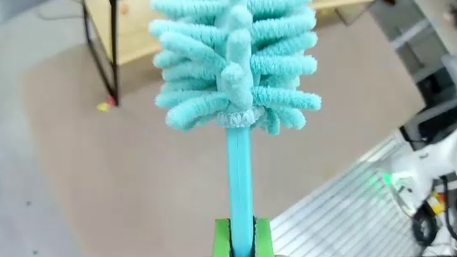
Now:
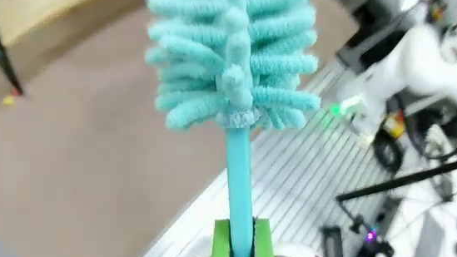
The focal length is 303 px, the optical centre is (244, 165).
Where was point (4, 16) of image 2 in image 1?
[119, 35]
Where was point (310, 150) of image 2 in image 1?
[355, 212]
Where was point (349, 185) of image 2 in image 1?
[382, 252]
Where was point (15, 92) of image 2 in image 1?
[111, 102]
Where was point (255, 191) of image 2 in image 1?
[300, 240]
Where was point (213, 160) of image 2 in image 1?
[274, 207]
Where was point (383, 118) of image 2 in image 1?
[427, 195]
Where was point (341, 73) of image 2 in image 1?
[399, 146]
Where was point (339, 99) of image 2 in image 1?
[392, 170]
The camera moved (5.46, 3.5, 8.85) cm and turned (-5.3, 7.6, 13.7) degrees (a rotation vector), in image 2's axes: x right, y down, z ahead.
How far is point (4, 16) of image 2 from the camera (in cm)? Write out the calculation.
In image 1: (119, 35)
Lens distortion: too large to triangulate
Depth ≈ 34.6 cm
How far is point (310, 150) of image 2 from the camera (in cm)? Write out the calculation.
In image 1: (355, 212)
Lens distortion: too large to triangulate
Depth ≈ 91.2 cm
